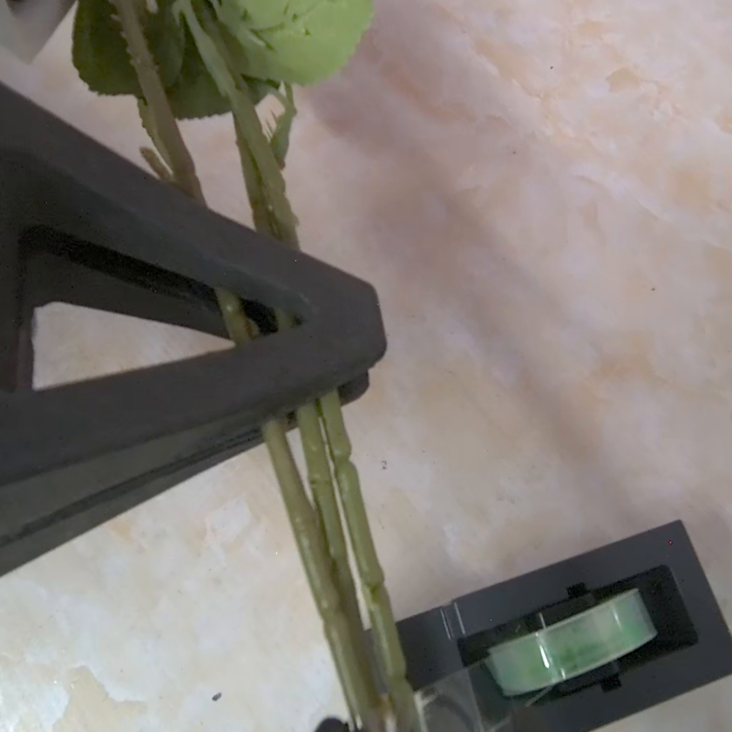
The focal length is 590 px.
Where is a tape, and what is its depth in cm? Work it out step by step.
Position in the image: (572, 642)
Endpoints: (493, 678), (649, 614)
Apparent size = √((649 − 493)² + (678 − 614)²) = 169 px
Physical size ≈ 4.8 cm
Distance = focal length × physical size ÷ apparent size = 590 × 4.8 ÷ 169 = 16.8 cm
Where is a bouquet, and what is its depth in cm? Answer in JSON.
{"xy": [338, 565], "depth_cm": 10.0}
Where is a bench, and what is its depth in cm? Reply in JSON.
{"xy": [564, 229], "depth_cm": 28.8}
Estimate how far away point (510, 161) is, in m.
0.299
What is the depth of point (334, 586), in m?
0.099
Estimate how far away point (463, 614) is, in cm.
17.2
